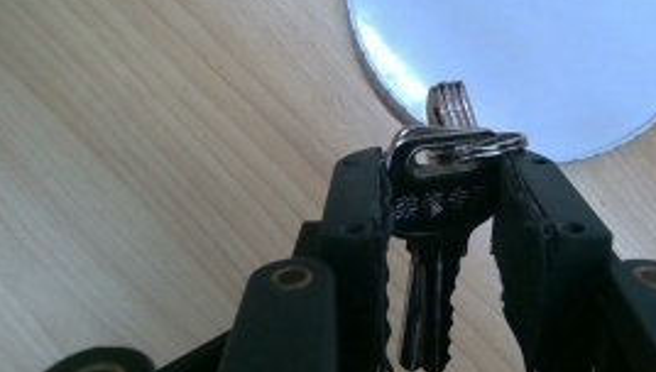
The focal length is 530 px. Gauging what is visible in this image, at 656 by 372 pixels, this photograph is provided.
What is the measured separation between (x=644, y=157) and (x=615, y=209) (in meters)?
0.028

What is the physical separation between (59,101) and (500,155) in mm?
217

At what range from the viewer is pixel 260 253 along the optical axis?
0.243 meters

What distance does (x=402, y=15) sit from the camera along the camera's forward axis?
23.2 centimetres

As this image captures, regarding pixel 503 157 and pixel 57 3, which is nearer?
pixel 503 157

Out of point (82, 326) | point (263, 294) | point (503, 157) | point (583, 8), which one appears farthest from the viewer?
point (82, 326)

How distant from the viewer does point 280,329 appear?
6.3 centimetres

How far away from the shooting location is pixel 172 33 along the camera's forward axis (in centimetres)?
25.2

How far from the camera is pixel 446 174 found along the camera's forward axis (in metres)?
0.109

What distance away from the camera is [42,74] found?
0.256m

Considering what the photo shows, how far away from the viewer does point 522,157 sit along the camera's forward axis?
10.2cm

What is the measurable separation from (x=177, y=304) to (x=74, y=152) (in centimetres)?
8.2

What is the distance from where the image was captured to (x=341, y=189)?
0.298 ft

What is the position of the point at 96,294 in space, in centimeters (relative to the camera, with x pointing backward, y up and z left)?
(-24.8, -4.7, 9.9)

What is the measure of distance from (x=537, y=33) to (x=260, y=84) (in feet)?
0.419

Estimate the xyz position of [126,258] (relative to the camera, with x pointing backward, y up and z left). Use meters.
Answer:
(-0.248, -0.031, 0.087)

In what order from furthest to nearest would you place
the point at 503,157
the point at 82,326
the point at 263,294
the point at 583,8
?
the point at 82,326 → the point at 583,8 → the point at 503,157 → the point at 263,294

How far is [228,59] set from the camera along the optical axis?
249 mm

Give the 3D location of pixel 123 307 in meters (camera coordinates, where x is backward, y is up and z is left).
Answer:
(-0.247, -0.052, 0.088)

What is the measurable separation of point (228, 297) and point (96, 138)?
0.093m

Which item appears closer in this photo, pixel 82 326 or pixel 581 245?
pixel 581 245

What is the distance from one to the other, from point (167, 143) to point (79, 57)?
0.187ft

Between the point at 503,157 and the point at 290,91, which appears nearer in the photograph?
the point at 503,157
